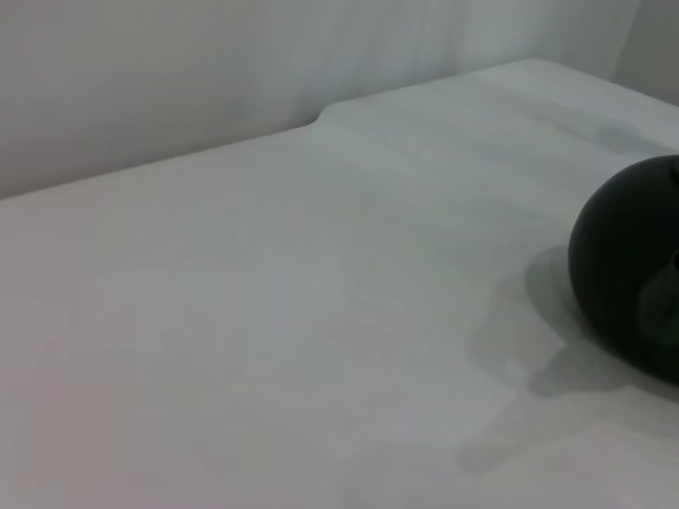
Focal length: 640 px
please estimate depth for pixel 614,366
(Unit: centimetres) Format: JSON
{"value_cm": 32.1}
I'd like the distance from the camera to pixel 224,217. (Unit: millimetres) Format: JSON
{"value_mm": 388}
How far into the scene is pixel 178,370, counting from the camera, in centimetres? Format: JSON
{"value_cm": 27.7}
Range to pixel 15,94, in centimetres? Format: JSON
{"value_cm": 37.6}
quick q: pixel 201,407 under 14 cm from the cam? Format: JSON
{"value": false}
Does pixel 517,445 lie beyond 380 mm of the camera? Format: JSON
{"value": false}
